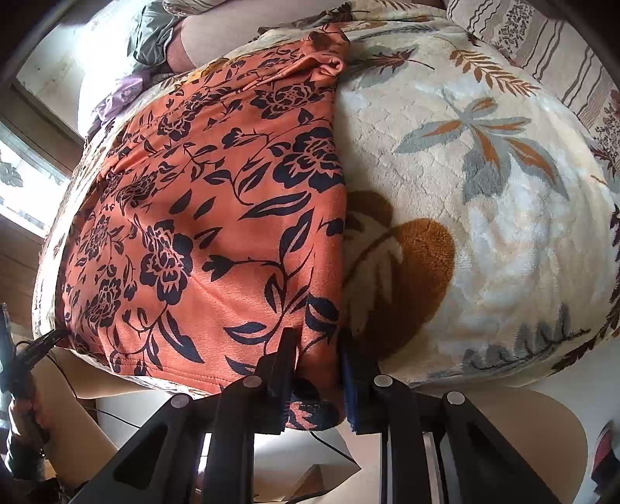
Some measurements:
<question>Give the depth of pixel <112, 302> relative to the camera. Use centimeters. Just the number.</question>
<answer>17.1</answer>
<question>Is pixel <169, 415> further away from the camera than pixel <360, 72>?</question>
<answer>no</answer>
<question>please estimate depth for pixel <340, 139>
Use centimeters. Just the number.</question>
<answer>17.1</answer>
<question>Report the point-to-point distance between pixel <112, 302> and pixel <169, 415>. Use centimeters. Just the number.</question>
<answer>18.9</answer>
